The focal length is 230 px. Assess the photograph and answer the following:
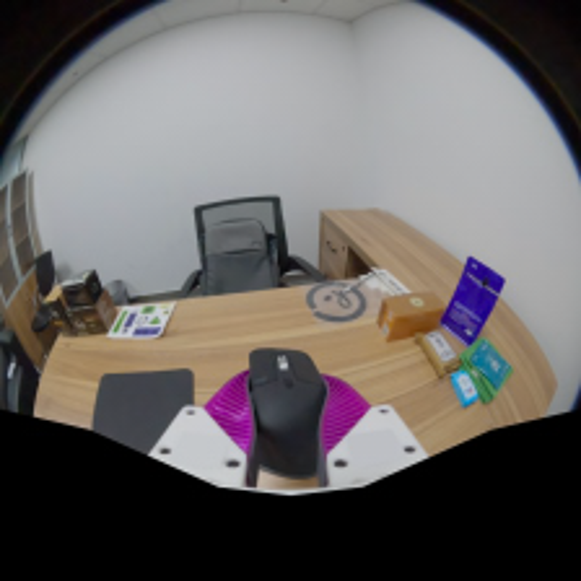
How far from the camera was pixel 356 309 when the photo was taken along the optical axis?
22.21 inches

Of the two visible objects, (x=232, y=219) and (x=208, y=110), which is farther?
(x=208, y=110)

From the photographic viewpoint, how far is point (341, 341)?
0.482 m

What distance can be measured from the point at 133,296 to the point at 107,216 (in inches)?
31.33

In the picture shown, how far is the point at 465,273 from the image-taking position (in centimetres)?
42.4

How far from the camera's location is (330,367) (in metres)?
0.425

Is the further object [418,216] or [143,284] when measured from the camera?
[143,284]

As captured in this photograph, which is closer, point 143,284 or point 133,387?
point 133,387

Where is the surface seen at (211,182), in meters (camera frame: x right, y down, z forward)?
(-0.562, -0.755, 1.411)

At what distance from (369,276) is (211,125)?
142.3 centimetres

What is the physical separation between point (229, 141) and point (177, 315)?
51.31 inches

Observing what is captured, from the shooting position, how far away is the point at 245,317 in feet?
1.803

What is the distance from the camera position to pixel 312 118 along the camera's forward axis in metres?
1.262

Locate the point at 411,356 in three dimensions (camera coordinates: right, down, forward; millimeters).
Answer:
(262, 146, 431)

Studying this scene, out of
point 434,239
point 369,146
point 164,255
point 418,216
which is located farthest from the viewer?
point 164,255

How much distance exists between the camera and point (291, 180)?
1.510 m

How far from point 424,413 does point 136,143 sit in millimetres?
2038

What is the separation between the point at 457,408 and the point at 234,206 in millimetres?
1137

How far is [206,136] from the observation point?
3.970 feet

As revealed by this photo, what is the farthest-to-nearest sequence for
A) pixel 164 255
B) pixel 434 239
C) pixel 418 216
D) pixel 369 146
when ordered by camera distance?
pixel 164 255
pixel 369 146
pixel 418 216
pixel 434 239

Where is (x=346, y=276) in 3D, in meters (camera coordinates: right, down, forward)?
(0.269, -0.065, 1.082)

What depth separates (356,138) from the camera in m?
1.384

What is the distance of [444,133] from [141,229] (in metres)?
2.084
